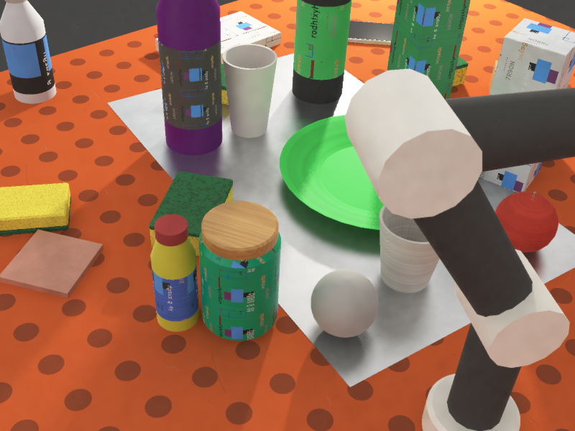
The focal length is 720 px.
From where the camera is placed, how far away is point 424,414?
2.077 ft

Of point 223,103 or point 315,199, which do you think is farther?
point 223,103

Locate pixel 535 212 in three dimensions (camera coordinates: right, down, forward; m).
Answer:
(0.270, -0.004, 0.789)

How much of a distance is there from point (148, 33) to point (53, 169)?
0.398 m

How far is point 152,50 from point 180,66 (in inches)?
12.93

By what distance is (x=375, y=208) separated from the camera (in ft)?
2.865

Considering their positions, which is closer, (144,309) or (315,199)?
(144,309)

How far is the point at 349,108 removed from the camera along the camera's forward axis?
0.433 metres

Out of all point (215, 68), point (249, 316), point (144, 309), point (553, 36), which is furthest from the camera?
point (215, 68)

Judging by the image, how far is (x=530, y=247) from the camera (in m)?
0.800

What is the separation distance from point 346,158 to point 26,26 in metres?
0.460

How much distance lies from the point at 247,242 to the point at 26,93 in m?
0.542

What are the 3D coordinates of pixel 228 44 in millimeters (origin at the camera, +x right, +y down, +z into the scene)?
(-95, -273, 1153)

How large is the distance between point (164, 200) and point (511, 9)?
860 mm

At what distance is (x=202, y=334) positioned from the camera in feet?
2.347

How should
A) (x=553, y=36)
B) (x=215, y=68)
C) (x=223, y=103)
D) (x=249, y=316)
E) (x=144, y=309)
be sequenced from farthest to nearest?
(x=223, y=103) > (x=215, y=68) > (x=553, y=36) > (x=144, y=309) > (x=249, y=316)

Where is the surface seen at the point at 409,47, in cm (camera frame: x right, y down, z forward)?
(16.4, -22.6, 97.4)

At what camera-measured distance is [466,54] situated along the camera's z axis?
1.209 m

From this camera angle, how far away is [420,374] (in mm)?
689

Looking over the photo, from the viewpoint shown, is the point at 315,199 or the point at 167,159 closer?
the point at 315,199

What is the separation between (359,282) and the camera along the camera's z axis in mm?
688

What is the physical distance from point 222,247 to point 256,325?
0.104m

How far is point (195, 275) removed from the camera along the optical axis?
68.8 cm
